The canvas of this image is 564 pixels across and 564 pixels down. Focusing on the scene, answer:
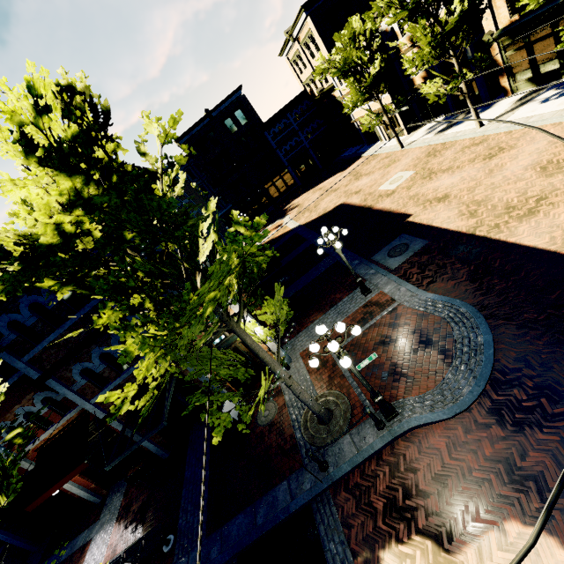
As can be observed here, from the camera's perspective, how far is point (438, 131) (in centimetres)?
2250

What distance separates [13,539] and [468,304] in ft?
71.8

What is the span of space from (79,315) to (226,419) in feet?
22.4

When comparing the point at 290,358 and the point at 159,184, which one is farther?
the point at 290,358

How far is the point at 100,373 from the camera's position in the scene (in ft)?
35.7

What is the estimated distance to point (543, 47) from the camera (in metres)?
16.0

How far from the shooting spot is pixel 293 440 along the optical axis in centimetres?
916

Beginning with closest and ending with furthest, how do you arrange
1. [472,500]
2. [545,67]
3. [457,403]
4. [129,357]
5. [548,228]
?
[129,357], [472,500], [457,403], [548,228], [545,67]

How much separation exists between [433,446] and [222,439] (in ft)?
25.9

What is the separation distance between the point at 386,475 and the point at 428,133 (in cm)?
2590

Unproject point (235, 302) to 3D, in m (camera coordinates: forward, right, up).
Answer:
(8.03, -1.32, -0.59)

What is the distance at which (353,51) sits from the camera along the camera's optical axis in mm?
20609

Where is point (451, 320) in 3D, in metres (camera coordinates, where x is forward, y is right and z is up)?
(8.97, 5.40, -1.22)

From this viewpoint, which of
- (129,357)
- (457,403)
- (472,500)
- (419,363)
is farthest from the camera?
(419,363)

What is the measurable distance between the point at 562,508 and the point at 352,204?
2030 cm

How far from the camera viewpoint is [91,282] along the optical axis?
460cm

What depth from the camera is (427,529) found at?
571 centimetres

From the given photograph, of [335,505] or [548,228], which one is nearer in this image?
[335,505]

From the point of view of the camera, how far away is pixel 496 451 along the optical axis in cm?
596

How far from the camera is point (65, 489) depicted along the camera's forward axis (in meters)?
12.9

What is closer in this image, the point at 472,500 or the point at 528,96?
the point at 472,500

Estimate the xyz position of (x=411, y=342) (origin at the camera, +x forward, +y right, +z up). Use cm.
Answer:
(922, 425, -197)

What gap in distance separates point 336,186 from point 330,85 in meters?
13.0
